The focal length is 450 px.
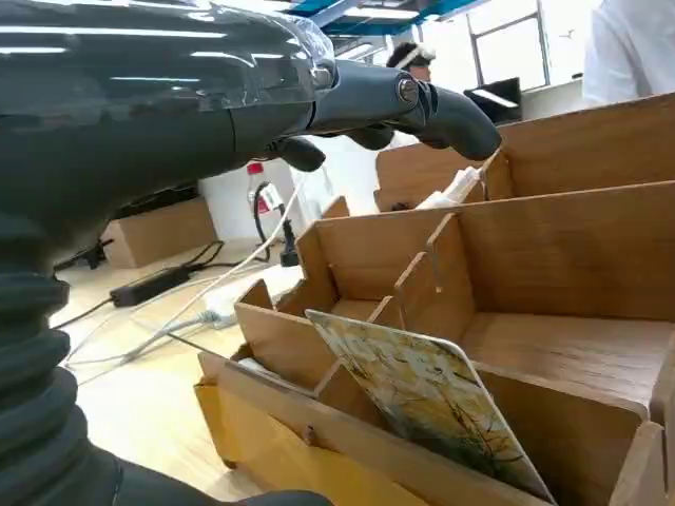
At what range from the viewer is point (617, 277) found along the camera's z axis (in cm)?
14.8

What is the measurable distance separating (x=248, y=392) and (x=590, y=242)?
0.450ft

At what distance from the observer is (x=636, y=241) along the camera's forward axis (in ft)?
0.456

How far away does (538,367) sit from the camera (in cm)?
15.0

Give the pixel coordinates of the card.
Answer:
[422, 405]

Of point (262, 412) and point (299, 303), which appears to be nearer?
point (262, 412)

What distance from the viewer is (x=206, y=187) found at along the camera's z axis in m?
1.149

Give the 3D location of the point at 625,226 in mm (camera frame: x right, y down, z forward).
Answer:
(95, -9, 139)

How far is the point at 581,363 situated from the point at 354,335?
0.298ft

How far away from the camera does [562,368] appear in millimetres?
145

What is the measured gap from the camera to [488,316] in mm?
188

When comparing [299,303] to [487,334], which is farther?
[299,303]

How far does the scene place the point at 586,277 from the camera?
0.510 feet

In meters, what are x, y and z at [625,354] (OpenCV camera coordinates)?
(0.094, 0.033, 0.138)

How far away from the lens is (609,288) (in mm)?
151

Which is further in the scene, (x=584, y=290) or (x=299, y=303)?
(x=299, y=303)

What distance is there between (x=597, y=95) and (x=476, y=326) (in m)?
0.695

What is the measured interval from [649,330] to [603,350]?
0.057ft
